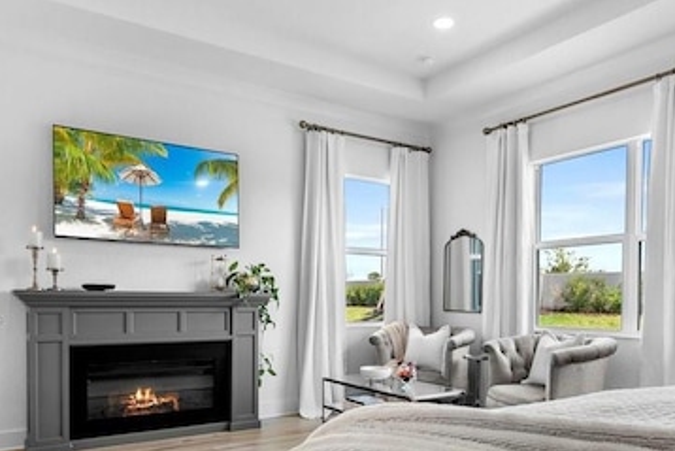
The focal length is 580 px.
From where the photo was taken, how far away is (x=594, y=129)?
471 cm

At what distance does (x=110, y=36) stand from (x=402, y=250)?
123 inches

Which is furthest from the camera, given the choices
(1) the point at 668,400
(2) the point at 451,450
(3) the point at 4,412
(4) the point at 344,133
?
(4) the point at 344,133

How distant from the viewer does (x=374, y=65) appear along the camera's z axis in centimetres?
503

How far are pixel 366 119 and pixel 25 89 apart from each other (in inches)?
115

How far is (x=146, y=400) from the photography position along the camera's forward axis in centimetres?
425

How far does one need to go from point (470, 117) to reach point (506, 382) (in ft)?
8.77

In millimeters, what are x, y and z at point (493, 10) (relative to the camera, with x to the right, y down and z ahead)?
(1052, -1429, 4148)

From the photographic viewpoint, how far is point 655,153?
4147 millimetres

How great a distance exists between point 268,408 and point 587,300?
2804mm

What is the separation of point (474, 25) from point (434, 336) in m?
2.55

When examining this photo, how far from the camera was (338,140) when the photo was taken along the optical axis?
5415mm

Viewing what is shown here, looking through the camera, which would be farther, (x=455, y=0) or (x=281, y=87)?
(x=281, y=87)

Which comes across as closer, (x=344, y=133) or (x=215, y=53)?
(x=215, y=53)

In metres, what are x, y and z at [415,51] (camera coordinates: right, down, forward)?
(0.62, -1.34, 4.79)

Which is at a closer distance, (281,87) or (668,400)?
(668,400)

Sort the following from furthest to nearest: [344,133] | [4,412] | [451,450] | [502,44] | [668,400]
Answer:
[344,133] → [502,44] → [4,412] → [668,400] → [451,450]

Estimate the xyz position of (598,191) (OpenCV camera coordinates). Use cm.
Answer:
(209, -25, 473)

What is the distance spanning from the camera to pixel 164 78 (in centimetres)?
467

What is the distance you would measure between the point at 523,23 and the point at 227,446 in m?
3.67

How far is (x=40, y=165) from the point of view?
4129mm

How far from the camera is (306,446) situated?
1413 millimetres

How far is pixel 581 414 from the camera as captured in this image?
1593 mm
